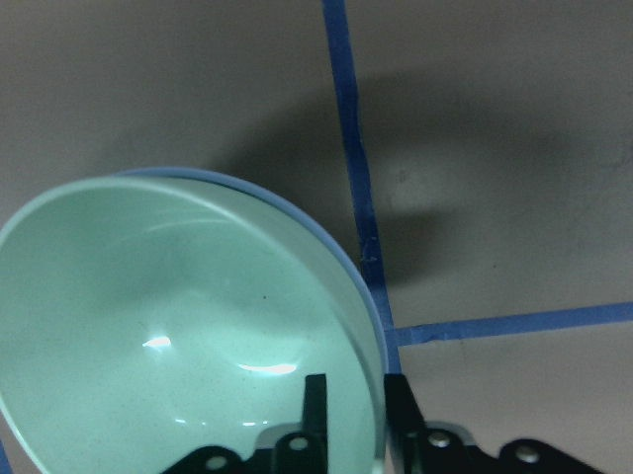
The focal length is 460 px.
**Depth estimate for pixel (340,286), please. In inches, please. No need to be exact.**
7 in

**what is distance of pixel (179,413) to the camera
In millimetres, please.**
218 mm

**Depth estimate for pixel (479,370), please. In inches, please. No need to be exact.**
9 in

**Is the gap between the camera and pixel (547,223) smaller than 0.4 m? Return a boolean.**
true

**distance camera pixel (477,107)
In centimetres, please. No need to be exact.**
21 cm

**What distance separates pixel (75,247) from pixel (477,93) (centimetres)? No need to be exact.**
18 cm

